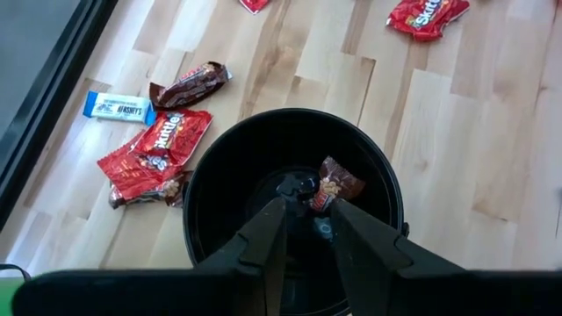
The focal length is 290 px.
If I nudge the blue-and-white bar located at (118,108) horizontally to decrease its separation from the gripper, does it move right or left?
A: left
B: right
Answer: B
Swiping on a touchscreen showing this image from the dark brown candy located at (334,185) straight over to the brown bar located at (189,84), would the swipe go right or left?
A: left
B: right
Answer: A
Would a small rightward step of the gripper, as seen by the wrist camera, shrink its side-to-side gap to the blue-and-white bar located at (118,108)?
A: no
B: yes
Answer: A
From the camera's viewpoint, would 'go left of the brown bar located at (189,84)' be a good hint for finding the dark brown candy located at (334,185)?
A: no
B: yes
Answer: A
